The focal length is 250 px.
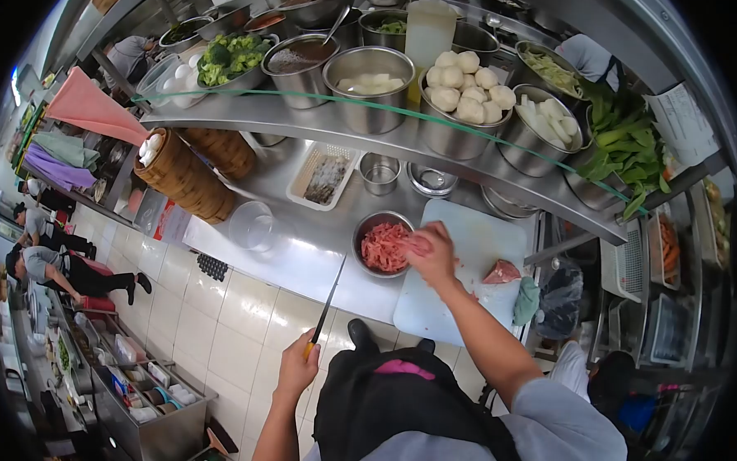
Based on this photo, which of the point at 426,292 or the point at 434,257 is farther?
the point at 426,292

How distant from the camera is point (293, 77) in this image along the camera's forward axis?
331mm

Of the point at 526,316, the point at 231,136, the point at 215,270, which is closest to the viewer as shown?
the point at 526,316

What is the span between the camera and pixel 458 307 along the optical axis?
0.46m

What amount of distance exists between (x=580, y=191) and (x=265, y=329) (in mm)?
1668

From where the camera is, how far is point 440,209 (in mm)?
710

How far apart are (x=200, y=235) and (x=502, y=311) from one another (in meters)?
1.00

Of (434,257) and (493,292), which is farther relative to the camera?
(493,292)

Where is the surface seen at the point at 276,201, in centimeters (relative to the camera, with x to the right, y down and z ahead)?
(-30.5, -10.0, 80.5)

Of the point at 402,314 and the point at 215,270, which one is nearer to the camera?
the point at 402,314

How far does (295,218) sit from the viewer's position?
0.78 m

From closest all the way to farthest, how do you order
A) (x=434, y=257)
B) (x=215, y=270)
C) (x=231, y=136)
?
(x=434, y=257) → (x=231, y=136) → (x=215, y=270)

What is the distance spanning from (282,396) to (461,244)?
593mm

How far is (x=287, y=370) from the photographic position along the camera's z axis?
0.45 m

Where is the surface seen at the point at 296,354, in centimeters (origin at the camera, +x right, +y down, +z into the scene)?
(-15.2, 26.2, 47.6)

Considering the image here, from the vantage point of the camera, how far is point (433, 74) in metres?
0.26

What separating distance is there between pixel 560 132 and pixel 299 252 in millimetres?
700

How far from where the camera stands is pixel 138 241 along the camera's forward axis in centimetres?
167.1

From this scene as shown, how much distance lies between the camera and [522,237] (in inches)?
26.94

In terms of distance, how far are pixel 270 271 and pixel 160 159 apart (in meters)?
0.46

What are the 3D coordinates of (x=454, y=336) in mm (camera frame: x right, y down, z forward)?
(229, 278, 606)

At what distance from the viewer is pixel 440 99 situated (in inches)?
9.74

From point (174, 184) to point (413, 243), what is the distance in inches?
23.91
